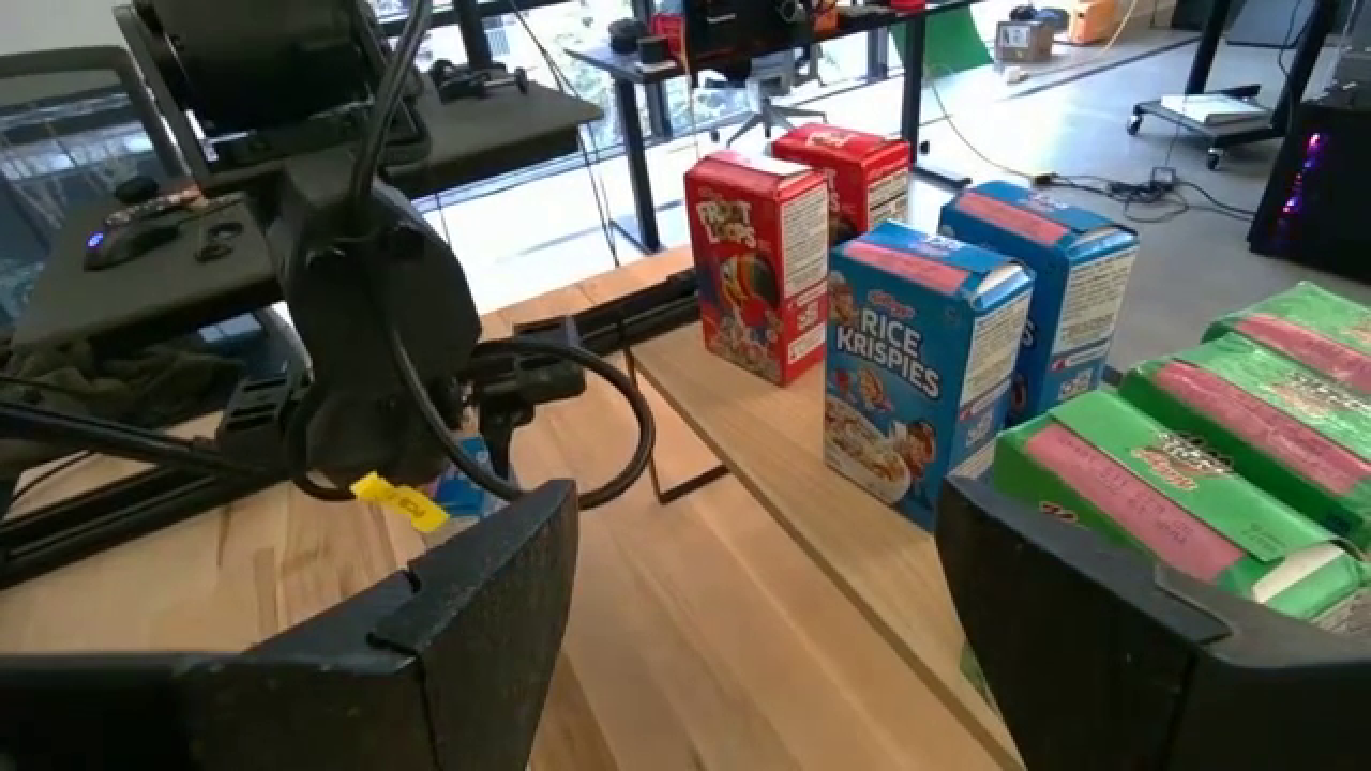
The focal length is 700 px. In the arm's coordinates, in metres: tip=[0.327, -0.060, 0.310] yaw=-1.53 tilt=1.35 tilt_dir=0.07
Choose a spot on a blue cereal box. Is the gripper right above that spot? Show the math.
Blue cereal box: at (930, 296)
Spot straight below the gripper: below the image
Error right in the image ≈ 0.071 m
Error up in the image ≈ 0.157 m
Image right, in the arm's axes = (cos(yaw), sin(yaw)) = (cos(-1.53), sin(-1.53)) = (0.041, -0.999)
Image up, in the arm's axes = (-sin(yaw), cos(yaw)) = (0.999, 0.041)
Move = error right * image right + error up * image up = 0.071 * (0.041, -0.999) + 0.157 * (0.999, 0.041) = (0.160, -0.064) m
Target = tip + move = (0.327, -0.060) + (0.160, -0.064) = (0.487, -0.124) m
Length of the move = sqrt(0.160^2 + (-0.064)^2) = 0.172 m
Lined up (within 0.02 m)? 0.172 >= 0.02, so no
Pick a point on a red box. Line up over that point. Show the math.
Red box: at (860, 159)
Spot straight below the gripper: below the image
Error right in the image ≈ 0.074 m
Error up in the image ≈ 0.310 m
Image right, in the arm's axes = (cos(yaw), sin(yaw)) = (cos(-1.53), sin(-1.53)) = (0.041, -0.999)
Image up, in the arm's axes = (-sin(yaw), cos(yaw)) = (0.999, 0.041)
Move = error right * image right + error up * image up = 0.074 * (0.041, -0.999) + 0.310 * (0.999, 0.041) = (0.313, -0.061) m
Target = tip + move = (0.327, -0.060) + (0.313, -0.061) = (0.640, -0.121) m
Length of the move = sqrt(0.313^2 + (-0.061)^2) = 0.319 m
Lined up to begin with (within 0.02 m)? 0.319 >= 0.02, so no
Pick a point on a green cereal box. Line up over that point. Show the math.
Green cereal box: at (1226, 392)
Spot straight below the gripper: below the image
Error right in the image ≈ 0.131 m
Error up in the image ≈ 0.079 m
Image right, in the arm's axes = (cos(yaw), sin(yaw)) = (cos(-1.53), sin(-1.53)) = (0.041, -0.999)
Image up, in the arm's axes = (-sin(yaw), cos(yaw)) = (0.999, 0.041)
Move = error right * image right + error up * image up = 0.131 * (0.041, -0.999) + 0.079 * (0.999, 0.041) = (0.084, -0.128) m
Target = tip + move = (0.327, -0.060) + (0.084, -0.128) = (0.411, -0.188) m
Length of the move = sqrt(0.084^2 + (-0.128)^2) = 0.153 m
Lined up to begin with (within 0.02 m)? 0.153 >= 0.02, so no
